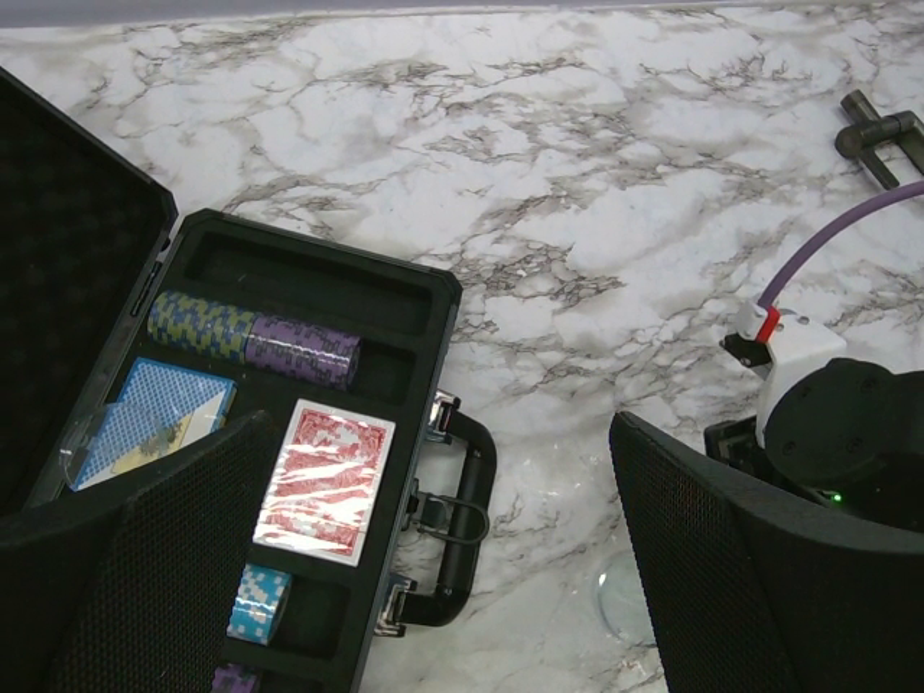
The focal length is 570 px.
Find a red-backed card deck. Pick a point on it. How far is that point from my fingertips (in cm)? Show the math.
Where the fingertips would meet: pixel (441, 425), depth: about 14.9 cm
Red-backed card deck: pixel (319, 498), depth: about 34.5 cm
Ahead = object depth - fingertip depth = 34.5 - 14.9 = 19.6 cm
Right of the fingertips: about -8.3 cm
Down from the fingertips: about 7.0 cm
Total distance = sqrt(ahead^2 + right^2 + down^2) = sqrt(19.6^2 + (-8.3)^2 + 7.0^2) = 22.4 cm
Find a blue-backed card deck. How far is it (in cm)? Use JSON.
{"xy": [171, 404], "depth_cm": 35.2}
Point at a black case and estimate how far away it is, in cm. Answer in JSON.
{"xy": [91, 253], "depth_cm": 37.6}
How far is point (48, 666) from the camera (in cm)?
7.2
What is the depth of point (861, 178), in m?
0.571
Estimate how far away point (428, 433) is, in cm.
37.7
